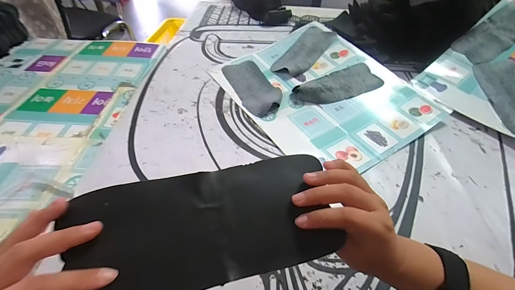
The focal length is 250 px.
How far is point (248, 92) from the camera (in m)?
0.62
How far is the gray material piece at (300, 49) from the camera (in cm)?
72.8
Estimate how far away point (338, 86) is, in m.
0.62
